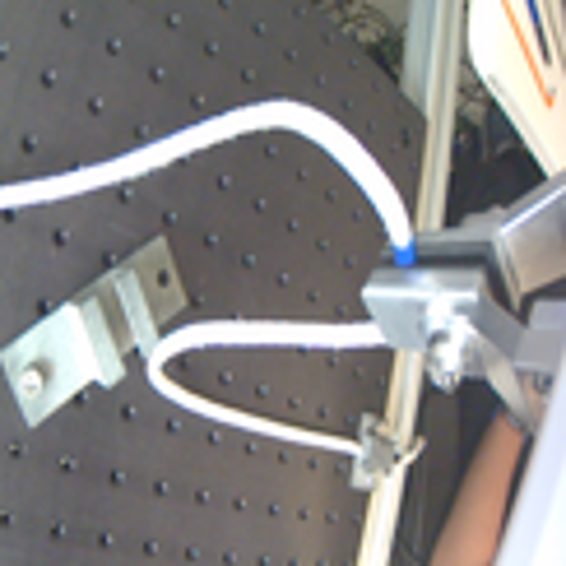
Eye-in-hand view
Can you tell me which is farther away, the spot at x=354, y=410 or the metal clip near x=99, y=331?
the spot at x=354, y=410
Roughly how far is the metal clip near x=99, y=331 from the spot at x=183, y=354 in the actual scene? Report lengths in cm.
6.2cm
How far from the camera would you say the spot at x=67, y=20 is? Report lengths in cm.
20.5cm
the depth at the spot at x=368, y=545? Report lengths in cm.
34.7cm
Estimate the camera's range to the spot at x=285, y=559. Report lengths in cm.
28.8cm
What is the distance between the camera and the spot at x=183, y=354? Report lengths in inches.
9.7in
